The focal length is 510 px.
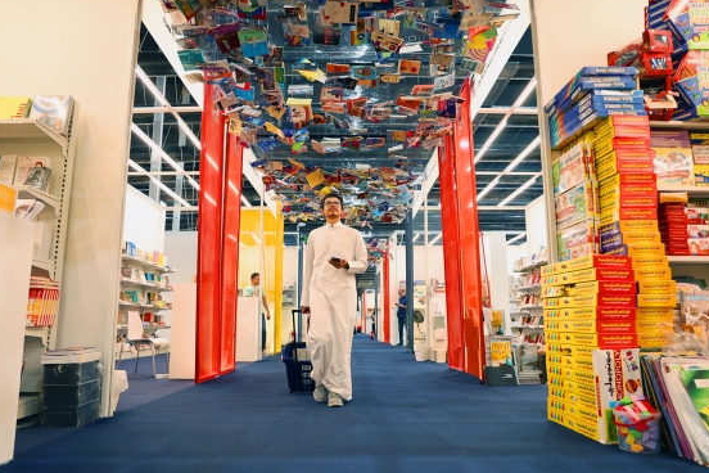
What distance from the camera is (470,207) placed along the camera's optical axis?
226 inches

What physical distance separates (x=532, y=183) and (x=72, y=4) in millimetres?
11793

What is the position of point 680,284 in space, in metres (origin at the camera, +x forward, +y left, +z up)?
(2.95, -1.87, -0.28)

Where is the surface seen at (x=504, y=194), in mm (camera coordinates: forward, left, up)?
(15189, -4441, 1241)

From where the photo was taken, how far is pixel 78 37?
3.78 m

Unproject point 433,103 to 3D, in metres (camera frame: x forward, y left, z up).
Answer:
(5.98, -0.93, 1.56)

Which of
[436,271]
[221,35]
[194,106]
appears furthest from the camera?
[436,271]

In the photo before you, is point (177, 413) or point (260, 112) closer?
point (177, 413)

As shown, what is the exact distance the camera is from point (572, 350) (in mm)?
2822

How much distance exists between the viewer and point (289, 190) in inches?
392

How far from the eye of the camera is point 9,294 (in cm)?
223

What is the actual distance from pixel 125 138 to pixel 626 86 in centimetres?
326

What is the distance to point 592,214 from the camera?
2976mm

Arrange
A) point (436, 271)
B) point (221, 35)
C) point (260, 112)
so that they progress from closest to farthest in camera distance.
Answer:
1. point (221, 35)
2. point (260, 112)
3. point (436, 271)

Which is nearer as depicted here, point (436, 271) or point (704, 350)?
point (704, 350)

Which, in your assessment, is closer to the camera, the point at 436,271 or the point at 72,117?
the point at 72,117

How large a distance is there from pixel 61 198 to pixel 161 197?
12332 mm

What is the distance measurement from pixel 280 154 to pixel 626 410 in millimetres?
7774

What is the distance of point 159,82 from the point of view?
24.5 ft

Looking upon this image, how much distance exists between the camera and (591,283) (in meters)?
2.66

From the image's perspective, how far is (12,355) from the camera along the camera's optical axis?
7.37ft

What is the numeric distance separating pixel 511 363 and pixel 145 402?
3535 mm

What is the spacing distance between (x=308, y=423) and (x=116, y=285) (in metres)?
1.57
